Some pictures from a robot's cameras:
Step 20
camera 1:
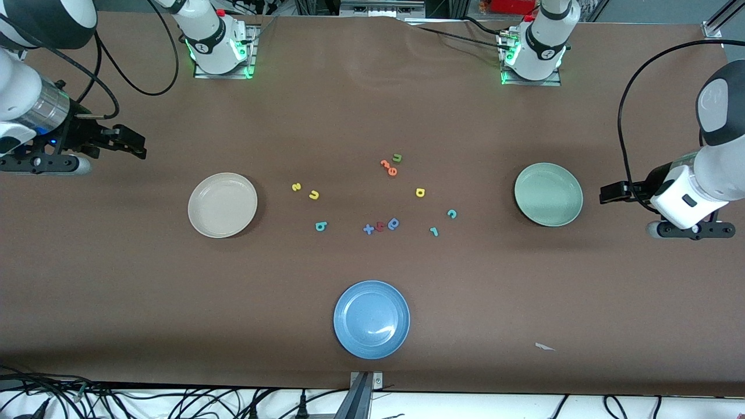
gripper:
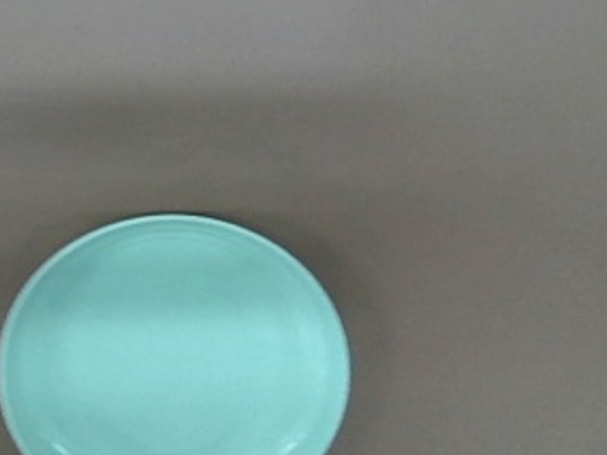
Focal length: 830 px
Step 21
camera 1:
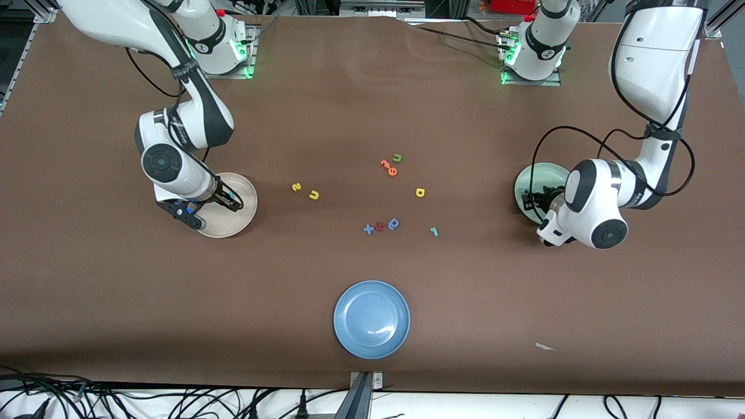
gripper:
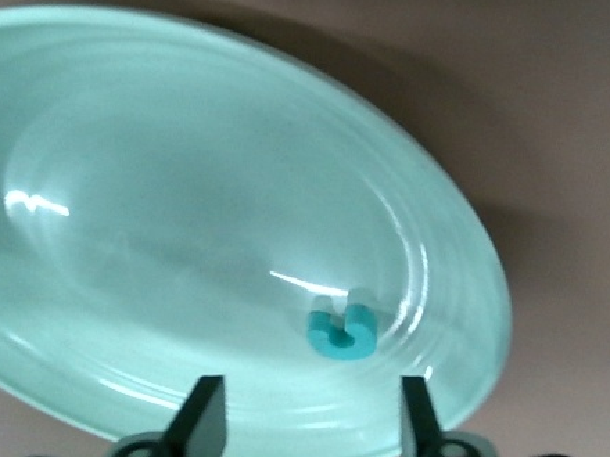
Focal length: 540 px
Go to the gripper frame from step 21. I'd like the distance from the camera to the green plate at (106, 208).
180 mm

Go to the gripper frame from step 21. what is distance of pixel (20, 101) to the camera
153 mm

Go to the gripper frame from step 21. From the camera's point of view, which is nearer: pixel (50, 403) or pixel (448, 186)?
pixel (448, 186)

